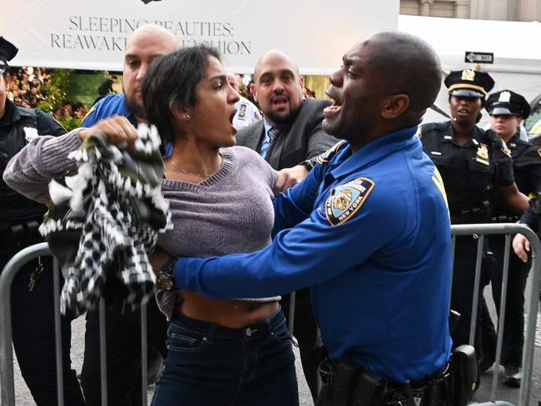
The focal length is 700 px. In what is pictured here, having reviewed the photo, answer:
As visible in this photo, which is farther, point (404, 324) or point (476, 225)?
point (476, 225)

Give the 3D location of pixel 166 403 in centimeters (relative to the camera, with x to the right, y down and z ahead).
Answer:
(-31, 60, 212)

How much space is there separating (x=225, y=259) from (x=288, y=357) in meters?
0.51

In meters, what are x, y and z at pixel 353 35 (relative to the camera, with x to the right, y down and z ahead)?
(0.69, -1.39, 5.80)

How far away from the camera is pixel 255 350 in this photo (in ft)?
7.09

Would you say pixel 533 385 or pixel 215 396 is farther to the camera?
pixel 533 385

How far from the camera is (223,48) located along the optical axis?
5.54 m

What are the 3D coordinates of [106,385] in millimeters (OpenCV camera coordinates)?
(-704, 782, 3002)

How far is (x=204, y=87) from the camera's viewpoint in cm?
209

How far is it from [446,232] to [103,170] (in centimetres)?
99

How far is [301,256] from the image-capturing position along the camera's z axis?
188 cm

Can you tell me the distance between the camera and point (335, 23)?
577cm

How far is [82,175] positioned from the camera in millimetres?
1724

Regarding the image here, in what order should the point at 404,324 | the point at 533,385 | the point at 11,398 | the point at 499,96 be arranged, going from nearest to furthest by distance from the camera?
1. the point at 404,324
2. the point at 11,398
3. the point at 533,385
4. the point at 499,96

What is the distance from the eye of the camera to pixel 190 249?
203 centimetres

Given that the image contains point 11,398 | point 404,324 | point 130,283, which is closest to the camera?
point 130,283

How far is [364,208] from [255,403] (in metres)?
0.75

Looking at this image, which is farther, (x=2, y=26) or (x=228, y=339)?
(x=2, y=26)

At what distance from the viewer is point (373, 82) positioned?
197 cm

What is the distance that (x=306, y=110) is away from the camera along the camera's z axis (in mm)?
3805

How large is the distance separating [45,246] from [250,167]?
0.97 metres

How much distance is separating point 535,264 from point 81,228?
8.56ft

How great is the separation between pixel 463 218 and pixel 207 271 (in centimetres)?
329
